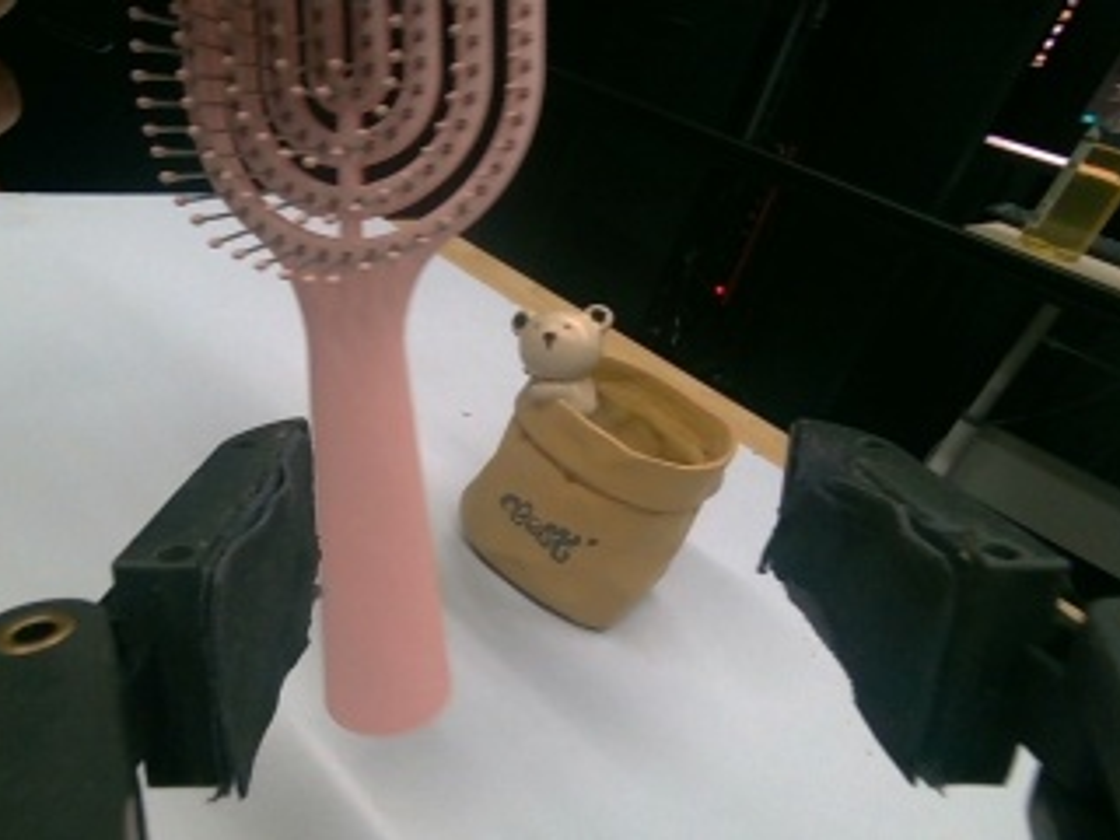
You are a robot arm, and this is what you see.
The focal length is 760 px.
1. If a sonar at the camera pinged, whose echo would come back first, the small bear located at (561,337) or the handle located at (379,589)?
the handle
2. For a loop over y counting up from 0 in top-left-origin pixel coordinates, which is reached first, the small bear located at (561,337) or the bottle located at (1111,155)?
the bottle
3. Which way would you flick the bottle located at (1111,155), left or right from the camera's view, to shrink its gap to the handle located at (379,589)?
left
4. Would moving the gripper rightward in the image take it from the handle located at (379,589) toward the small bear located at (561,337)?
yes
5. Were the photo printed and hung upside down on a wall, which of the bottle located at (1111,155) or the small bear located at (561,337) would be seen nearer the ceiling?
the small bear
6. If a divider were set up midway between the small bear located at (561,337) and the bottle located at (1111,155), which compartment would the bottle located at (1111,155) end up in, from the camera's view: right or left?
right
